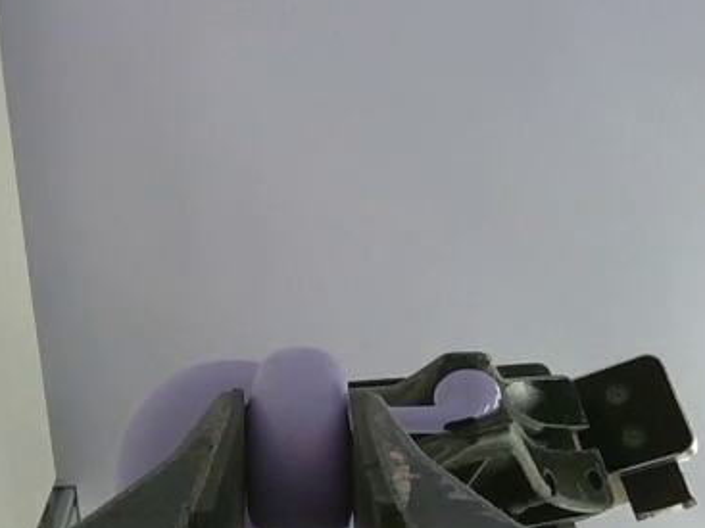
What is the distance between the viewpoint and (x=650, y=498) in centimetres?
29.2

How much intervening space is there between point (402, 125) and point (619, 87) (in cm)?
24.1

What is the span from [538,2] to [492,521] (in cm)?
77.6

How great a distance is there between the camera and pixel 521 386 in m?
0.26

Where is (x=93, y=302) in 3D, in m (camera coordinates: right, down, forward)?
(-0.263, 0.039, 0.743)

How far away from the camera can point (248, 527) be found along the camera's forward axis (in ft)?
0.46

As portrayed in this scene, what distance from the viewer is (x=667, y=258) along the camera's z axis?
2.872 ft

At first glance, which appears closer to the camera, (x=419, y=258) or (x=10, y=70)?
(x=10, y=70)

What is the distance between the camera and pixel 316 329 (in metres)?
0.80

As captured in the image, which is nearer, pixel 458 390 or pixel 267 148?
pixel 458 390

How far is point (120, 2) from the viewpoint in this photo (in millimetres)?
695

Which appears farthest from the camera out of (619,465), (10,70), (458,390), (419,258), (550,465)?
(419,258)

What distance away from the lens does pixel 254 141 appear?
2.449 feet

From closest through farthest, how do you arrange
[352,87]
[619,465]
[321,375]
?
[321,375], [619,465], [352,87]

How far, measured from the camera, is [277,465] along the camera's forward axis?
0.13 m

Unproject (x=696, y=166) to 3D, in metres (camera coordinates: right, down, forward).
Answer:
(0.381, -0.108, 0.860)

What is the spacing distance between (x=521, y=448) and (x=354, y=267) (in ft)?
1.90

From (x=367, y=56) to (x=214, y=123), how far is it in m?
0.17

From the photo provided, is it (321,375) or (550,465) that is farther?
(550,465)

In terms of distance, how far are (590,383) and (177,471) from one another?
248 millimetres

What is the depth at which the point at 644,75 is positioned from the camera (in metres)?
0.82

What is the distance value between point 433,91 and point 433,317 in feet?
0.79

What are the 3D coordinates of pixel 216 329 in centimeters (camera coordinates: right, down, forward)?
(-14.3, 6.9, 77.6)
